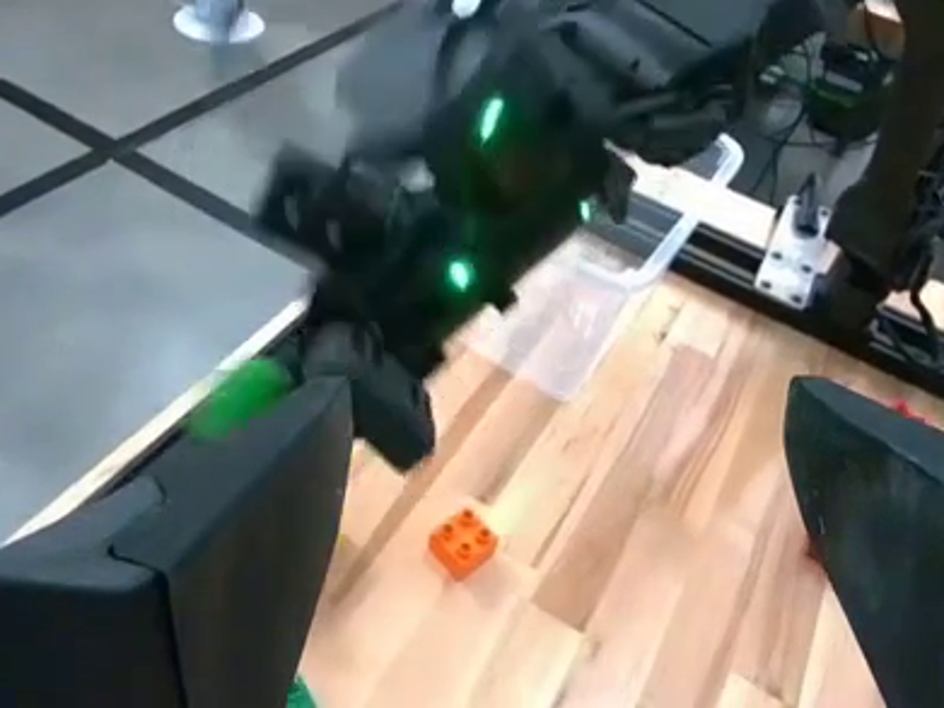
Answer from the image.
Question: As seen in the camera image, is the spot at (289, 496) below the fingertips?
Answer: yes

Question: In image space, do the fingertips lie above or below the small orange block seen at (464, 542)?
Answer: above

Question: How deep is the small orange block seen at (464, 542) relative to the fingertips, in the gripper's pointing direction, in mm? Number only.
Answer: 313

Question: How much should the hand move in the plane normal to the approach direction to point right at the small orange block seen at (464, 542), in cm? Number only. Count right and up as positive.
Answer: -3.7, -27.1

